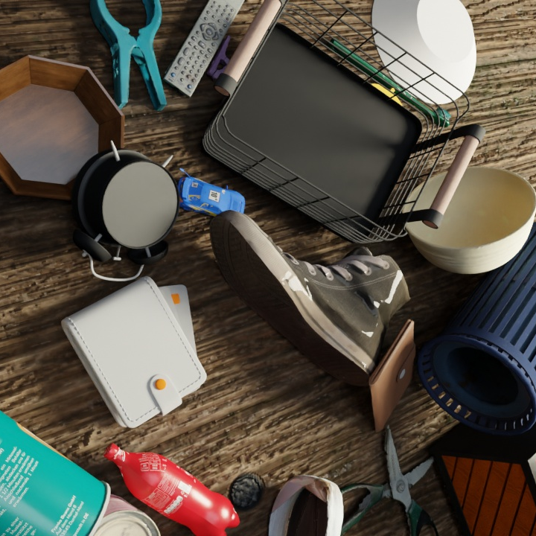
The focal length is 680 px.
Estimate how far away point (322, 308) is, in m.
0.647
